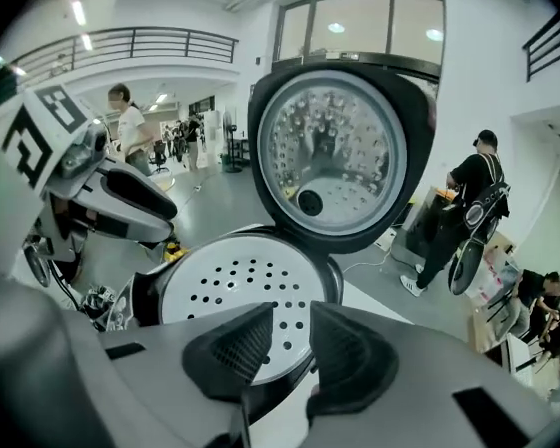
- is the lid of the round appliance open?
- yep, it's open
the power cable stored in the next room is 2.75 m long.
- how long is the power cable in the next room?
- it's 2.75 m long.
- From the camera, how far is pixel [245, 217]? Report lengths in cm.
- From where the picture was taken, pixel [245, 217] is about 210.5 centimeters away.
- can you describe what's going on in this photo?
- a gripper with two dark, textured fingertips is reaching toward an open round appliance with a perforated white plate and a lid covered in droplets. around it is a big white-walled indoor space with a grey floor and an upper level with railings. several people are standing or sitting in the background.
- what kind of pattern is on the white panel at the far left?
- it has blocky black and white square markers, like fiducial tags.
